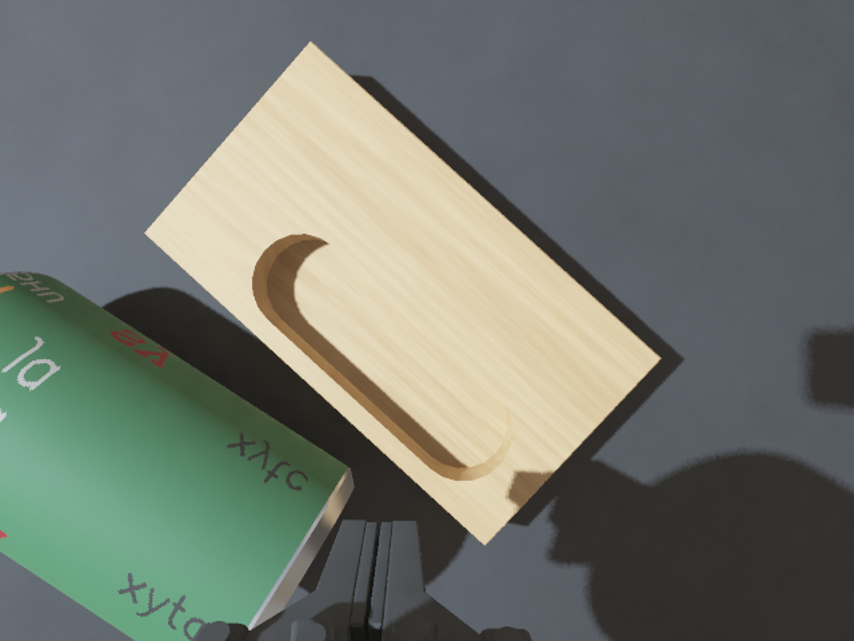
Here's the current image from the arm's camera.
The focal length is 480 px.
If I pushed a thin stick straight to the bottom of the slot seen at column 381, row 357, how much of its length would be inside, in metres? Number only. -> 0.013
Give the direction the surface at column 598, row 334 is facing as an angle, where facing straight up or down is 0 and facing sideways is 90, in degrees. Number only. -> 0
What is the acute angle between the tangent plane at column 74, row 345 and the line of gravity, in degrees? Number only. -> 30
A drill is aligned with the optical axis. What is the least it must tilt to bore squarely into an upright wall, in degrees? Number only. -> 87
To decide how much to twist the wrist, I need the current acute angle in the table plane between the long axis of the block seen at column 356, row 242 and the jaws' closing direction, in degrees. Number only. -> 41
